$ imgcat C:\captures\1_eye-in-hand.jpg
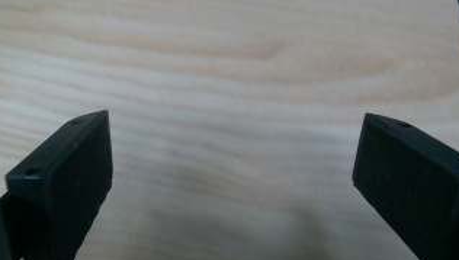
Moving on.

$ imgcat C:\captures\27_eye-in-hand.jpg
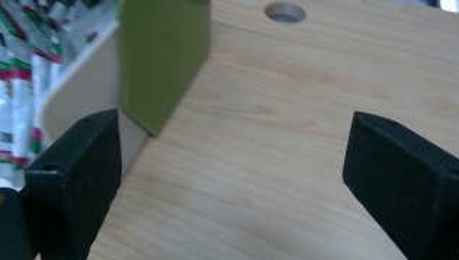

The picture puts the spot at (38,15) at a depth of 193 millimetres.
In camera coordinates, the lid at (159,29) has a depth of 193 millimetres.
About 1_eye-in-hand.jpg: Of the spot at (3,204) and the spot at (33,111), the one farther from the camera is the spot at (33,111).
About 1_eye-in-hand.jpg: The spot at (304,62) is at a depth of 156 millimetres.
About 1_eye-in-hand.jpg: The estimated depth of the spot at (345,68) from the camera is 156 millimetres.
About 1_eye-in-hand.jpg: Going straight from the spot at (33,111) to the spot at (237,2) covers 118 millimetres.
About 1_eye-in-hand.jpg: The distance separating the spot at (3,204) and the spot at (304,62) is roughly 135 millimetres.
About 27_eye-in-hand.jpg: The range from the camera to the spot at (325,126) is 273 millimetres.
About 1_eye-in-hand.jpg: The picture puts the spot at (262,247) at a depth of 116 millimetres.
